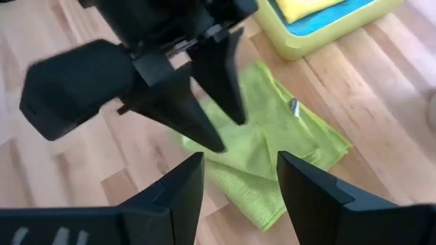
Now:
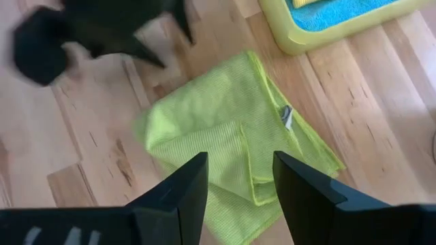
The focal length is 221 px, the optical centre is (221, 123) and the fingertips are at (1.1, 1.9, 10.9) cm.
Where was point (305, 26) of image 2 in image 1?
[298, 34]
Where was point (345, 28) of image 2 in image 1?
[331, 30]
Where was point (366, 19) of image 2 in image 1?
[346, 21]
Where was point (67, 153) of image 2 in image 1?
[116, 162]
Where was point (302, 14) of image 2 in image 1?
[294, 27]
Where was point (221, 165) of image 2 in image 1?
[244, 152]
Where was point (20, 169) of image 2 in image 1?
[80, 178]
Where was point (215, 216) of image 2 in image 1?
[245, 197]
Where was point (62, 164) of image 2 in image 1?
[112, 171]
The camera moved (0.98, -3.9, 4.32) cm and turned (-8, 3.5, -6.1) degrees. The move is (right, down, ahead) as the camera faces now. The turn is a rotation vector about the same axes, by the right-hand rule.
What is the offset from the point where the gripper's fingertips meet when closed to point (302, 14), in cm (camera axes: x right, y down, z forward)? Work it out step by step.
Match in image 1: (294, 27)
Lens distortion: small
With the camera's turn undone = (294, 27) rotated by (8, -3.5, 6.1) degrees = (296, -1)
Shift in y = -1 − 14 = -15 px
Pixels from centre = -1 − 123 = -124 px
Depth = (focal length × move down − pixels from centre × move ahead) ÷ shift = (221 × (-3.9) − (-124) × 4.32) ÷ (-15) = (-861.9 − (-535.68)) ÷ (-15) = -326.22 ÷ (-15) = 21.7 cm
Right of the camera = (x − centre x) × depth ÷ focal length = (302 − 221) × 21.7 ÷ 221 = 8.0 cm
Down from the camera = (y − centre y) × depth ÷ focal length = (14 − 123) × 21.7 ÷ 221 = -10.7 cm
From the fingertips = (right, down, depth) − fingertips = (8.0, -10.7, 21.7) − (1.1, 1.9, 10.9) = (6.9, -12.6, 10.8) cm
Between the fingers? no
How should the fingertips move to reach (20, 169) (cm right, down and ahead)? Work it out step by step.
Match in image 1: (80, 178)
Lens distortion: small
With the camera's turn undone = (80, 178) rotated by (8, -3.5, 6.1) degrees = (60, 132)
Shift in x = 60 − 20 = 40 px
Pixels from centre = 60 − 221 = -161 px
Depth = (focal length × move right − pixels from centre × move ahead) ÷ shift = (221 × 0.98 − (-161) × 4.32) ÷ 40 = (216.58 − (-695.52)) ÷ 40 = 912.1 ÷ 40 = 22.8 cm
Right of the camera ≈ -21.0 cm
Down from the camera ≈ 4.9 cm
From the fingertips = (right, down, depth) − fingertips = (-21.0, 4.9, 22.8) − (1.1, 1.9, 10.9) = (-22.1, 3.0, 11.9) cm
Between the fingers? no
